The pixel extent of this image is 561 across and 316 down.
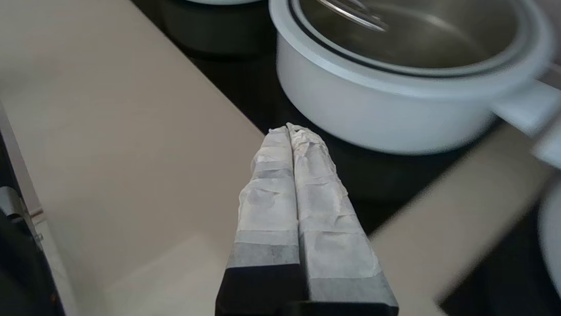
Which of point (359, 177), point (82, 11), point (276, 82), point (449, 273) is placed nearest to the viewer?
point (449, 273)

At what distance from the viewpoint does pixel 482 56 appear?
47.2cm

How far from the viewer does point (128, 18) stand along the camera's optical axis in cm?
60.4

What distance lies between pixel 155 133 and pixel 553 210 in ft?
1.510

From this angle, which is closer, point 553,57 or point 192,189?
point 192,189

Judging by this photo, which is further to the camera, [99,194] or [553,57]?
[553,57]

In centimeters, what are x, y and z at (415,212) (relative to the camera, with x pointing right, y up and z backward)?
(15.0, -6.1, -37.0)

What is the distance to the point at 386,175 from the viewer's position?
1.311ft

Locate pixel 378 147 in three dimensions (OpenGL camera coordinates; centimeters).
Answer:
(12.2, 1.2, -41.2)

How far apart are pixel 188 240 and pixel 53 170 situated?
8.14 inches

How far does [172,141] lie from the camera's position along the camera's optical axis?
42.5cm

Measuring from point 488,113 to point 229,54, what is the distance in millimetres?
377

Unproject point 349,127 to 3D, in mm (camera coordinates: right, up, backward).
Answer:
(83, 37, -400)

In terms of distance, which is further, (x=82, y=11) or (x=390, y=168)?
(x=82, y=11)

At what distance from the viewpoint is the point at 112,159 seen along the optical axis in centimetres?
40.7

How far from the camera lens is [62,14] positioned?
0.622 metres

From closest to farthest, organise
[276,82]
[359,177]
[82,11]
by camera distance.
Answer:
[359,177] < [276,82] < [82,11]

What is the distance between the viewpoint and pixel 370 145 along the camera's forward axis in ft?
1.353

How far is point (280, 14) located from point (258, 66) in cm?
12.1

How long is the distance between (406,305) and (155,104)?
400 millimetres

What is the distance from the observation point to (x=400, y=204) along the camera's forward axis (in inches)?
14.75

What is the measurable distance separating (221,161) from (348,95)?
0.173m

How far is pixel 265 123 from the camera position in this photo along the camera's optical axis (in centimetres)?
44.4
